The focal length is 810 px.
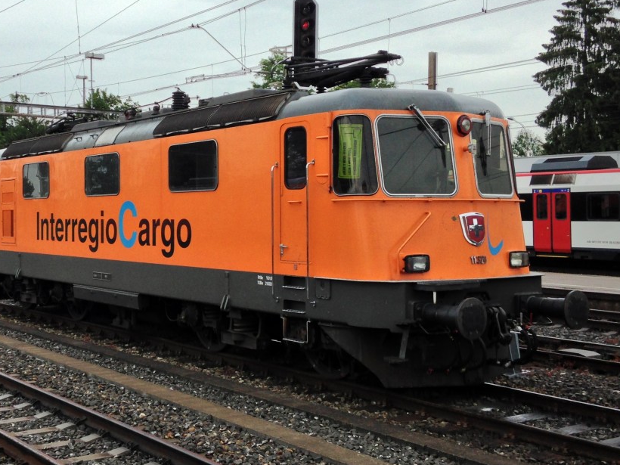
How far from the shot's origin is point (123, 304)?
12.2 m

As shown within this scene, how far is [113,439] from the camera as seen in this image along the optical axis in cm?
742

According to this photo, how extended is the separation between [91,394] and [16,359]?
2807 mm

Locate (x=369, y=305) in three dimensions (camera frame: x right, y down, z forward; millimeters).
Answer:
(583, 722, 8080)

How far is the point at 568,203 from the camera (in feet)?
83.4

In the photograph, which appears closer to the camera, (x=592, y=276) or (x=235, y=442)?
(x=235, y=442)

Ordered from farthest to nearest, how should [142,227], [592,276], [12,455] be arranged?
[592,276]
[142,227]
[12,455]

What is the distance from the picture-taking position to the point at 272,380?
9.87 metres

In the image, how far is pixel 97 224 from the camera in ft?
41.9

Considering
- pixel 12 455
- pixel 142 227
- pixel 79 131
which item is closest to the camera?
pixel 12 455

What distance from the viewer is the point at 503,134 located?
9.47m

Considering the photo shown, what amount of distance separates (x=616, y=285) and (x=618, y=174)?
5348mm

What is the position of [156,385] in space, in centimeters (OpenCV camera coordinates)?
(-186, 185, 978)

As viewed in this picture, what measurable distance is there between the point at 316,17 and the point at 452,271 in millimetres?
7794

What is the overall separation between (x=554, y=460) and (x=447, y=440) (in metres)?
0.94

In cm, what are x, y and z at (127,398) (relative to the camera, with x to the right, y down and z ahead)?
(-206, 187, 908)

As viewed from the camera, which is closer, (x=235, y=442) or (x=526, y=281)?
(x=235, y=442)

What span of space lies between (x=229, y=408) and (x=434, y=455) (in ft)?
8.17

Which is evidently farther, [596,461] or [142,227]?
[142,227]

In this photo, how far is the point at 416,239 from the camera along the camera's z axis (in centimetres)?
829

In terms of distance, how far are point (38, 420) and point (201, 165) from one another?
380 centimetres

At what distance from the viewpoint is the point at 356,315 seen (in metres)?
8.18

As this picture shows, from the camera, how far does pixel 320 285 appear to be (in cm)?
857
